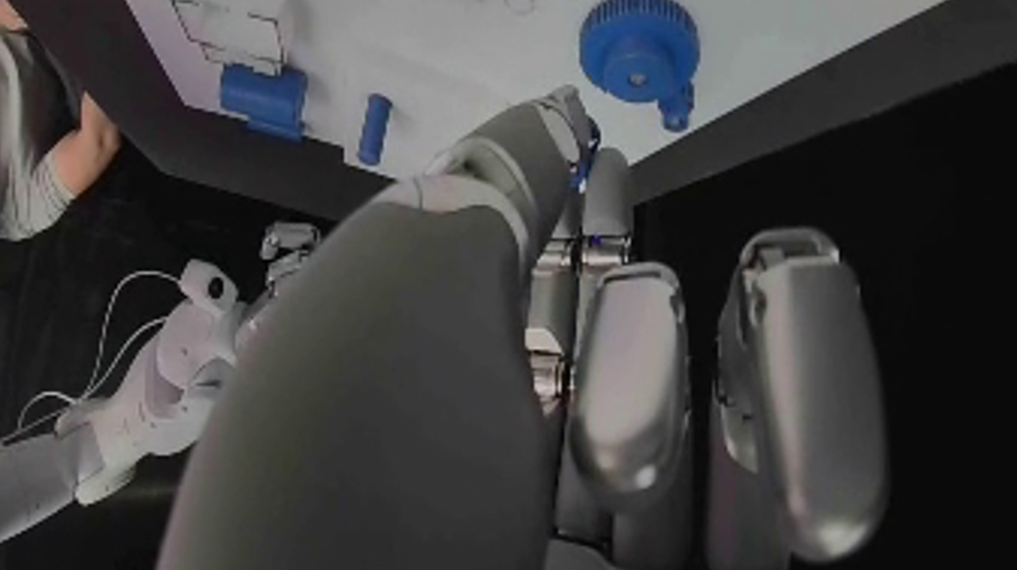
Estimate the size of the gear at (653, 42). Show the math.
True span ≈ 4.8 cm
Edges: (621, 99), (675, 5)
Span in the image = sqrt((675 - 621)^2 + (99 - 5)^2) = 108 px
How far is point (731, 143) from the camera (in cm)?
24.0
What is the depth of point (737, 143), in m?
0.237
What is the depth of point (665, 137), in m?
0.252
